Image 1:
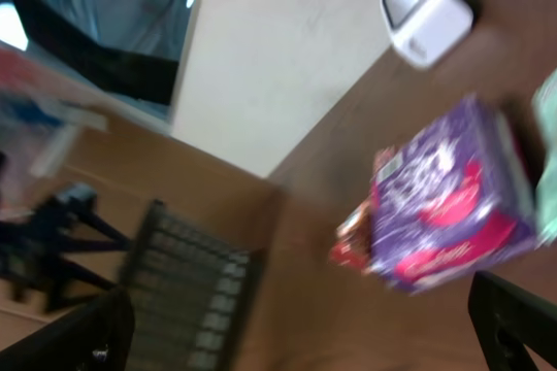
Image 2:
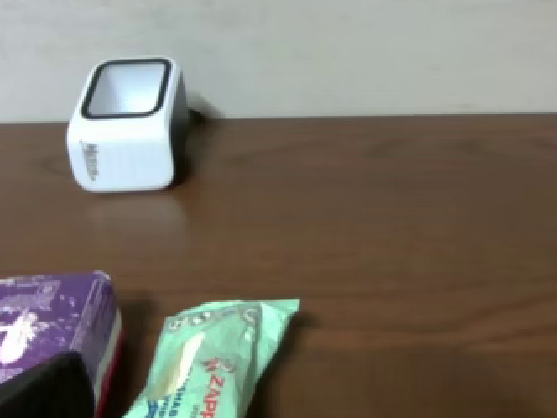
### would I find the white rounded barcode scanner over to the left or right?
left

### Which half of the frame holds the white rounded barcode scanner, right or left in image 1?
right

